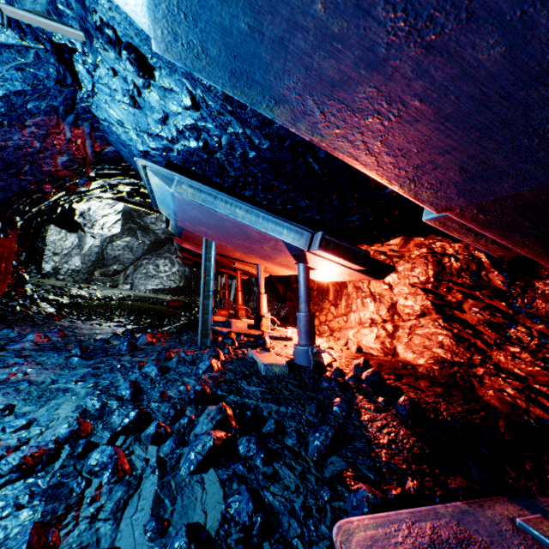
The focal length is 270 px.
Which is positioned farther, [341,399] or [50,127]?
[50,127]

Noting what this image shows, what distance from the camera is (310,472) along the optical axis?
1.77 meters

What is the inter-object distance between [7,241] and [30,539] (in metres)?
8.17

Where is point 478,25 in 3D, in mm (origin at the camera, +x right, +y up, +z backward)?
(488, 597, -657)

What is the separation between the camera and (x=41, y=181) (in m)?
4.14

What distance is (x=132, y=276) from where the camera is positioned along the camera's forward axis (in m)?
18.1

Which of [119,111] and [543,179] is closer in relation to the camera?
[543,179]

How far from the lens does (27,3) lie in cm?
278

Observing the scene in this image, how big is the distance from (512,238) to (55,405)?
3496mm

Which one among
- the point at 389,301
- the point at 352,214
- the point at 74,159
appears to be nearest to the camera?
the point at 352,214

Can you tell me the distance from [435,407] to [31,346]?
16.2 feet

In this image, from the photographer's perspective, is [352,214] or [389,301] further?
[389,301]

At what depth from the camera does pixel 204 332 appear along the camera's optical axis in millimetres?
4465

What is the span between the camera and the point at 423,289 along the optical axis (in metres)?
4.65

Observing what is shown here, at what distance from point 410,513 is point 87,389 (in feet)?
8.98

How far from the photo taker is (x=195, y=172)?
9.06 feet

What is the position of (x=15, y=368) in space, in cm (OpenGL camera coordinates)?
(-259, -94, -274)

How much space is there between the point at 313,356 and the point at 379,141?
3031 millimetres

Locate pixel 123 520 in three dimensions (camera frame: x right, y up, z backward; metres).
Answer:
(-0.72, -1.18, -1.32)

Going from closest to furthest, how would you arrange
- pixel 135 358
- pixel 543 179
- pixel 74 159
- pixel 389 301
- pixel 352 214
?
pixel 543 179 < pixel 352 214 < pixel 135 358 < pixel 74 159 < pixel 389 301

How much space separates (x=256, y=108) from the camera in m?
1.18

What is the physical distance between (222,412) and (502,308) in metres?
3.71

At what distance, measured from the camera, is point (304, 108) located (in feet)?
3.58
